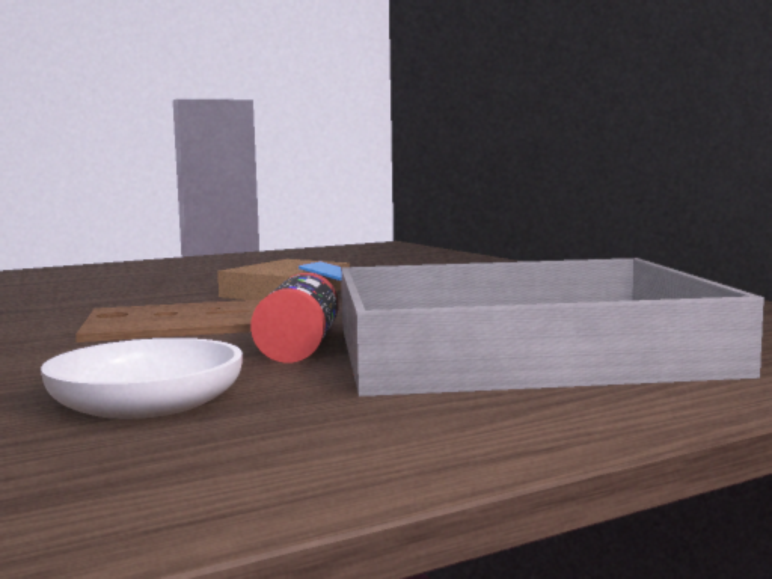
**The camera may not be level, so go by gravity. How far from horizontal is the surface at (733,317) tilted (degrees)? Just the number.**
90

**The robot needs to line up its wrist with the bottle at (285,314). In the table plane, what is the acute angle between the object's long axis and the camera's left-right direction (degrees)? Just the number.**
86

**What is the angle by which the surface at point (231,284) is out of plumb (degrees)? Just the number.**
0

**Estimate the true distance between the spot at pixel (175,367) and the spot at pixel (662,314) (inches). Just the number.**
14

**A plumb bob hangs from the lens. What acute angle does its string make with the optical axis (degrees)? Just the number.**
81

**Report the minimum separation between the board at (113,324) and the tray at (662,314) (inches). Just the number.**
2

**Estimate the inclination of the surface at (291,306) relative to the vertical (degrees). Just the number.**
0

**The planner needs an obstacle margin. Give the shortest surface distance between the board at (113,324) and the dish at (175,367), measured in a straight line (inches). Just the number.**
6

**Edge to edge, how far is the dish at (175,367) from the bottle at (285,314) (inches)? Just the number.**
2

